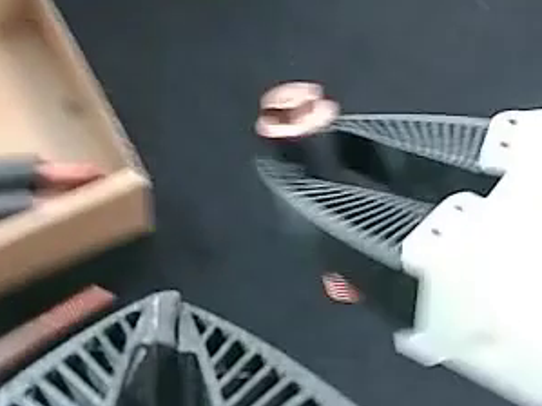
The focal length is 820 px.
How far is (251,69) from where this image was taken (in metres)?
0.432

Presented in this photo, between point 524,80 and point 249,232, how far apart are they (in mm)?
181

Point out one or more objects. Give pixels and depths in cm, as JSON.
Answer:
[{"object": "loose bolt", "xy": [22, 345], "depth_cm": 33.3}]

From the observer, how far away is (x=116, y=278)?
0.356 metres

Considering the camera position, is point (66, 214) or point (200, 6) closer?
point (66, 214)

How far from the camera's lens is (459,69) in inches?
17.63

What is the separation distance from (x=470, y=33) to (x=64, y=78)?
225 millimetres

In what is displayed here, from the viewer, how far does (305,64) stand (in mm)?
439

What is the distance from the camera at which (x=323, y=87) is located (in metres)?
0.431

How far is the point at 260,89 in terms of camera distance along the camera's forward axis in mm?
425

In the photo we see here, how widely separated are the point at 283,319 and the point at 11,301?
0.115 m

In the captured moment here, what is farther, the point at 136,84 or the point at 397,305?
the point at 136,84

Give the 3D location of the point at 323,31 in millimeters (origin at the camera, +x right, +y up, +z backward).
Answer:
(29, 94, -454)

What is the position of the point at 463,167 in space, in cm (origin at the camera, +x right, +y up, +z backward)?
(5.3, 1.0, -22.9)

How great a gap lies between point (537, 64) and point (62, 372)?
403 millimetres

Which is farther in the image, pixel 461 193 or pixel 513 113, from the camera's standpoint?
pixel 513 113

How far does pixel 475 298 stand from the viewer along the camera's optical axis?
0.661 ft

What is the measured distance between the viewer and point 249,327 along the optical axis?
0.350 meters
